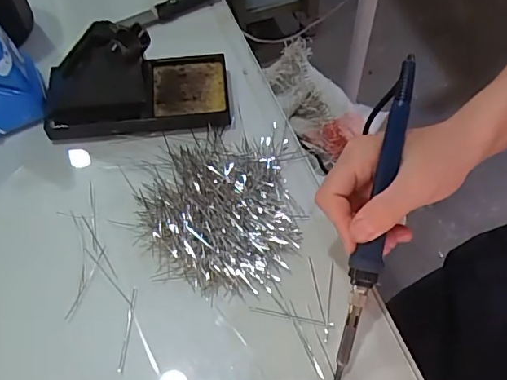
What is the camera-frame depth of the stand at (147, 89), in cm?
40.9
